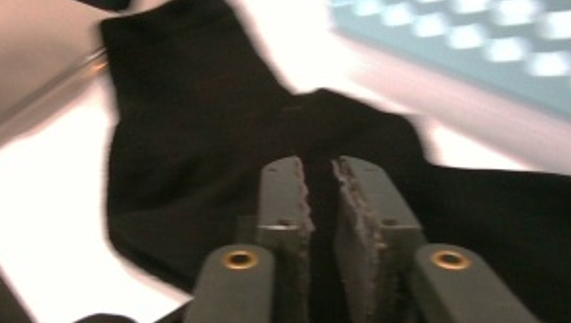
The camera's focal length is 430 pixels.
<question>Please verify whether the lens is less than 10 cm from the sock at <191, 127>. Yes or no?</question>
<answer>no</answer>
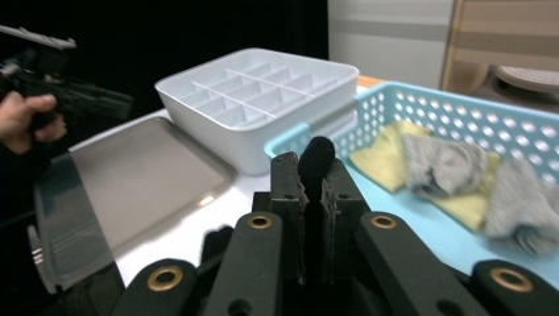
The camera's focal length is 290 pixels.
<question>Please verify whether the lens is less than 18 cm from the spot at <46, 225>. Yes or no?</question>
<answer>no</answer>
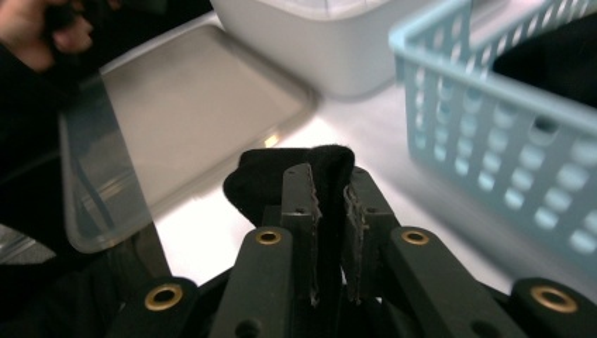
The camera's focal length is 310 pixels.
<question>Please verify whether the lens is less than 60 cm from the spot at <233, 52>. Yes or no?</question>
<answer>yes</answer>
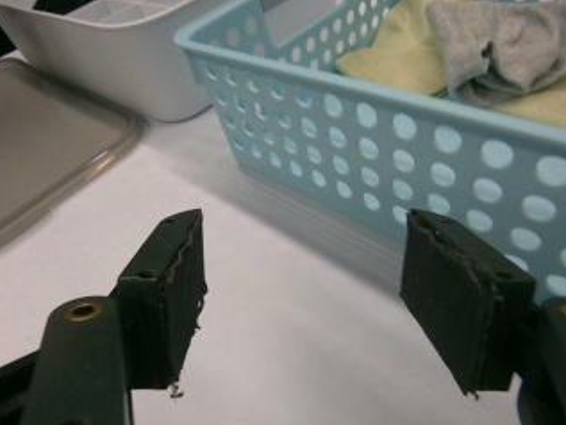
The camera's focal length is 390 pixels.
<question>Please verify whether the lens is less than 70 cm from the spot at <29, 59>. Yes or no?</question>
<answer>yes</answer>
